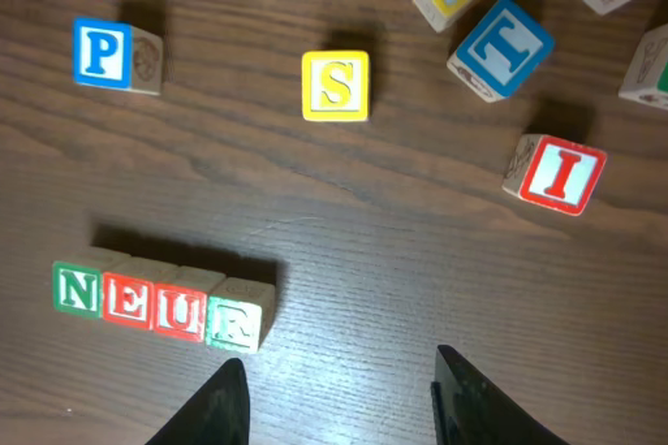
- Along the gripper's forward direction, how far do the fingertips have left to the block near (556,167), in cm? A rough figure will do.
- 11 cm forward.
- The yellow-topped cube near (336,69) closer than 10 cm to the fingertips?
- no
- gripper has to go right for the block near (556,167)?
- yes
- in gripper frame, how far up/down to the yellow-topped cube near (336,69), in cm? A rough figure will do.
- Shift 6 cm up.
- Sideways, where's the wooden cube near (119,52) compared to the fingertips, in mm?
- About 101 mm left, I think.
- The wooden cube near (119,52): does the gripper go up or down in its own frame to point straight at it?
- It's up in the gripper's frame.
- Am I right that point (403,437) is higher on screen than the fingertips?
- No.
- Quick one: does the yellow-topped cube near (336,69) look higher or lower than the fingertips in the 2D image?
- In the 2D image, the yellow-topped cube near (336,69) appears higher than the fingertips.
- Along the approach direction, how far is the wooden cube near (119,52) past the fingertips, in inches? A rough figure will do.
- 6 in or so.
